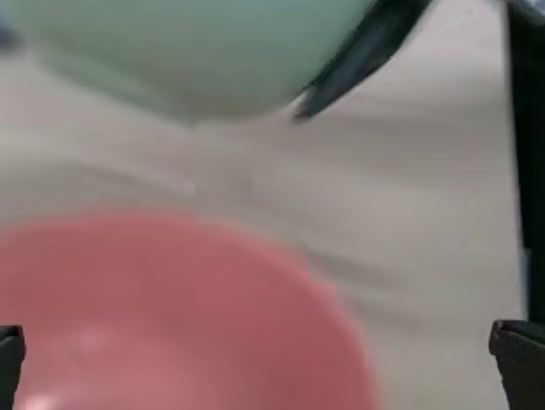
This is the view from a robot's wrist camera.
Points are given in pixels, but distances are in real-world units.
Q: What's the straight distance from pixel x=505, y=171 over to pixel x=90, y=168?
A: 21.0 centimeters
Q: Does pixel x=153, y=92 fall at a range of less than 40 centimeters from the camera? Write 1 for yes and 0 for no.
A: 1
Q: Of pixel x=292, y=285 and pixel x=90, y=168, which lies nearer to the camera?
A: pixel x=292, y=285
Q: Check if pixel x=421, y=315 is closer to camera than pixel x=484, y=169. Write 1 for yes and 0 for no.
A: 1
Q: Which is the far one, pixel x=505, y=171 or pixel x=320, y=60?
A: pixel x=505, y=171
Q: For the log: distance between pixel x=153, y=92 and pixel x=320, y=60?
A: 4.9 centimeters
